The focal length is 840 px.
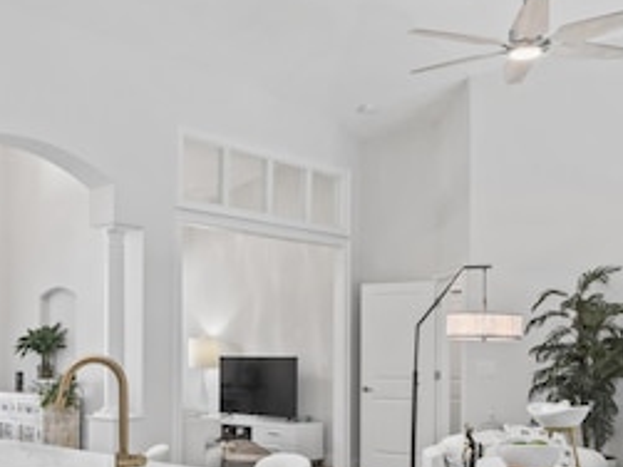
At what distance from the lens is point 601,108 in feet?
23.8

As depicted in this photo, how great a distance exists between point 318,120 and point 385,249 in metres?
1.50

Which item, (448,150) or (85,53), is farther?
(448,150)

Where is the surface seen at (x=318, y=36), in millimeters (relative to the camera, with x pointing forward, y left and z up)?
(7035, -28, 1549)

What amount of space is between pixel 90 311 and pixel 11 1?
3.27 meters

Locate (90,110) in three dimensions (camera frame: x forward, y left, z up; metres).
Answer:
(6.31, 1.67, 0.91)

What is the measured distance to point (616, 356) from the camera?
646 cm

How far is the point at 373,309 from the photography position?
8.62 meters

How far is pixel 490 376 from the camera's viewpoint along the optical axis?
737 cm

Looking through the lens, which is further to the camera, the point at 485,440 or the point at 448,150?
the point at 448,150

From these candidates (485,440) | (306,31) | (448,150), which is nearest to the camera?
(485,440)

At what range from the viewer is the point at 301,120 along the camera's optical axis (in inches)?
323

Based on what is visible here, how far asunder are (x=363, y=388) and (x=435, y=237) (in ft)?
5.50

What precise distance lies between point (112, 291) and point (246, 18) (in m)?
2.32

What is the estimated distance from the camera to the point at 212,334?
1006 cm

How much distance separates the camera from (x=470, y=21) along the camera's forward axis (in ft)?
21.8

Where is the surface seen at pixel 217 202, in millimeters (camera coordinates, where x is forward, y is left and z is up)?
(7290, 828, 255)

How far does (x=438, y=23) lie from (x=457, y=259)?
2.25 m

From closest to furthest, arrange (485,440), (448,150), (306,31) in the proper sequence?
(485,440) → (306,31) → (448,150)

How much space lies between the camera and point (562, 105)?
292 inches

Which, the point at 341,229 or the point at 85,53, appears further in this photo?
the point at 341,229

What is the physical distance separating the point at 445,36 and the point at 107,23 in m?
2.83

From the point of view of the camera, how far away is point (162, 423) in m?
6.51
